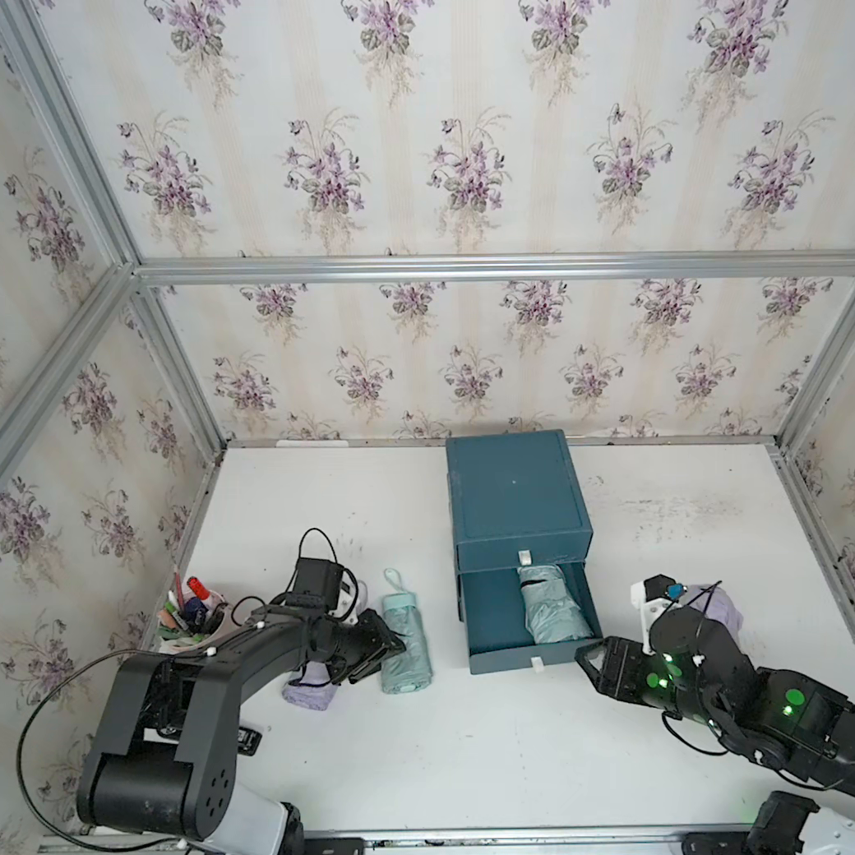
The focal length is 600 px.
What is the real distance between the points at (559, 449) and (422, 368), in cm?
36.9
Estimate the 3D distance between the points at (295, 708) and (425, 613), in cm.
23.9
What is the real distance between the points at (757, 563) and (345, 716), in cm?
75.5
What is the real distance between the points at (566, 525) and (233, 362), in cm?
72.0
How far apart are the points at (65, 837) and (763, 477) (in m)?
1.175
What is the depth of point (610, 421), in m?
1.248
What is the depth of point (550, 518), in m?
0.826
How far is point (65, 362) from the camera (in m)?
0.777
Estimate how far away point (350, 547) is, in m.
1.067
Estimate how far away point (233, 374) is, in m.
1.142
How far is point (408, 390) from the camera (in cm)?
118.4
